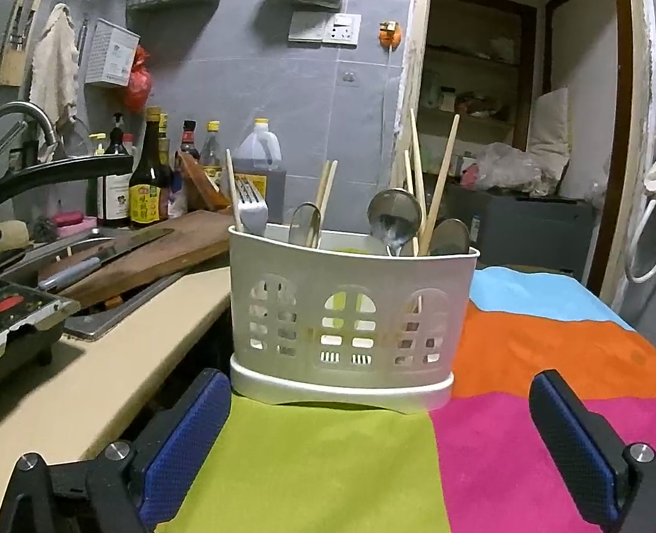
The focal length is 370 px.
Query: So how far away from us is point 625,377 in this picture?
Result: ~29.8 centimetres
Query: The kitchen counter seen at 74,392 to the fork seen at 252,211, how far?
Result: ~21.1 centimetres
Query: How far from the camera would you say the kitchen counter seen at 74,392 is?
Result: ~23.2 centimetres
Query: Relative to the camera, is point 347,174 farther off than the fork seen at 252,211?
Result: yep
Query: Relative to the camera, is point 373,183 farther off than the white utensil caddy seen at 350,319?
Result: yep
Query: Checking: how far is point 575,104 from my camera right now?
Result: ~133.7 centimetres
